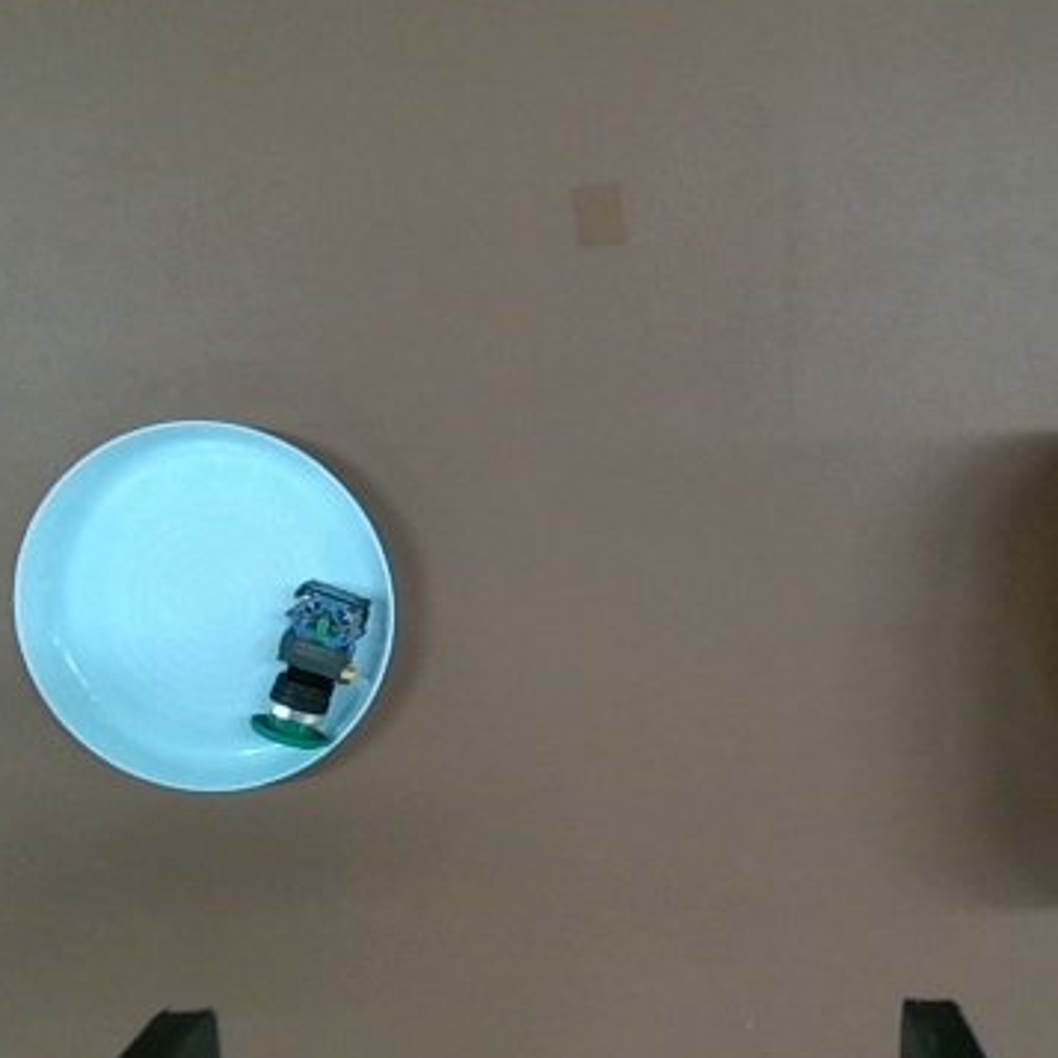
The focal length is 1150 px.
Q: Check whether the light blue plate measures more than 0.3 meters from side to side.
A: No.
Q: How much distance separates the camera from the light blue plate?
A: ~0.574 meters.
